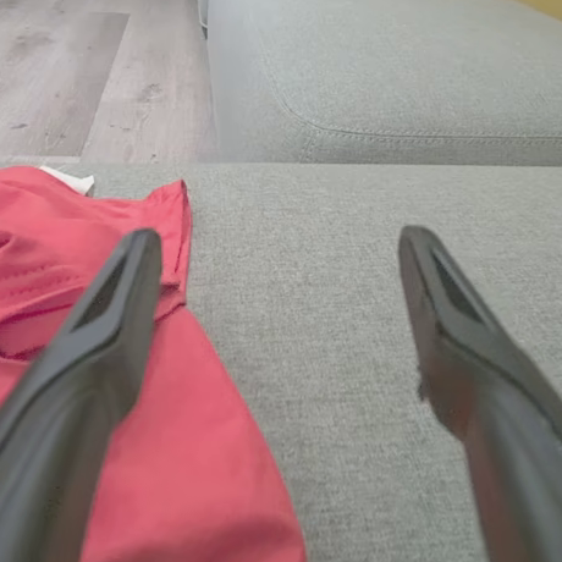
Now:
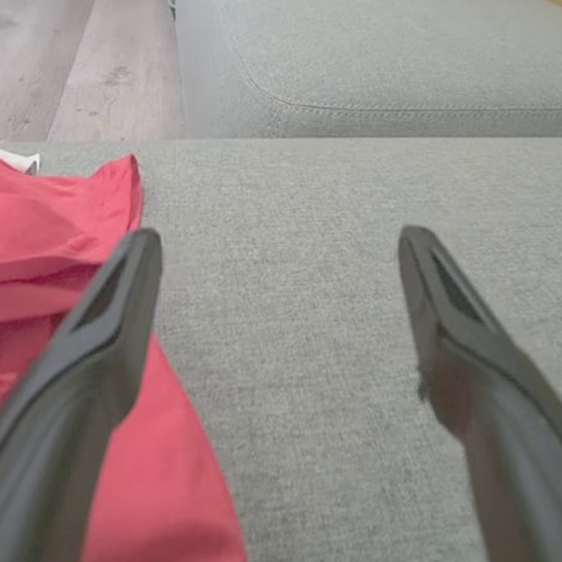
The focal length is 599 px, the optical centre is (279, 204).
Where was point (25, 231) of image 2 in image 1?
[102, 254]
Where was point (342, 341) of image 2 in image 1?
[380, 361]
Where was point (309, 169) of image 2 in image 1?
[346, 196]
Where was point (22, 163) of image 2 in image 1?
[81, 185]
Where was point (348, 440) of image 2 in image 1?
[388, 452]
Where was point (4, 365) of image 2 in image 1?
hidden
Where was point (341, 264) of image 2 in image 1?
[378, 288]
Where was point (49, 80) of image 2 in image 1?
[84, 96]
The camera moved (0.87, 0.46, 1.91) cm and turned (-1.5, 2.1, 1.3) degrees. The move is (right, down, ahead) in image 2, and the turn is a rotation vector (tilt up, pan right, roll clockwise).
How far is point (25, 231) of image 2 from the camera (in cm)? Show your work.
Match in image 1: (102, 254)
Lens distortion: small
Without the rotation = (102, 254) rotated by (1.5, -2.1, -1.3) degrees = (79, 243)
Parallax in x = 79 − 25 = 54 px
Pixels from centre = 79 − 279 = -200 px
Depth = (focal length × move right − pixels from centre × move ahead) ÷ parallax = (599 × 0.87 − (-200) × 1.91) ÷ 54 = (521.13 − (-382)) ÷ 54 = 903.13 ÷ 54 = 16.7 cm
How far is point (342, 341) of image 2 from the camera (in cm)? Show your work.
Match in image 1: (380, 361)
Lens distortion: small
Without the rotation = (380, 361) rotated by (1.5, -2.1, -1.3) degrees = (360, 341)
Parallax in x = 360 − 342 = 18 px
Pixels from centre = 360 − 279 = 81 px
Depth = (focal length × move right − pixels from centre × move ahead) ÷ parallax = (599 × 0.87 − 81 × 1.91) ÷ 18 = (521.13 − 154.71) ÷ 18 = 366.42 ÷ 18 = 20.4 cm
